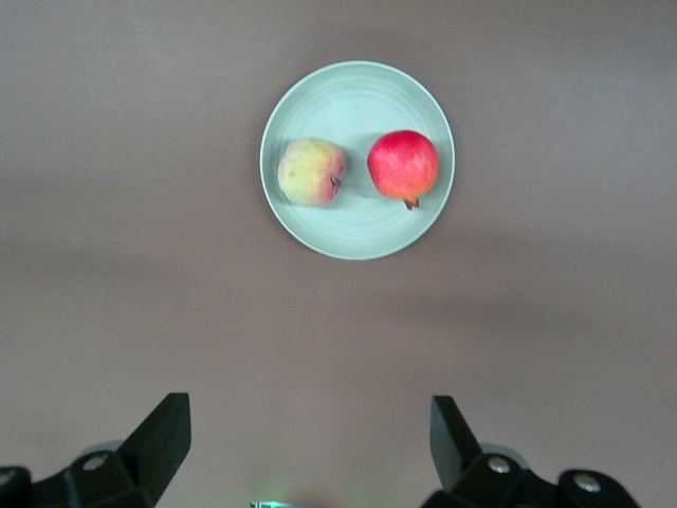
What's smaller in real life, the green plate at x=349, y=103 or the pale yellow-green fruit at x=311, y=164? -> The pale yellow-green fruit.
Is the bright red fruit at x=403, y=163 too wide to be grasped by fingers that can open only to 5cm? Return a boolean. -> True
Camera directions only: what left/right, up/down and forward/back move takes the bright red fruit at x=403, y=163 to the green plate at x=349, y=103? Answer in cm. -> Left by 5.6cm; up by 8.0cm; forward by 4.3cm.
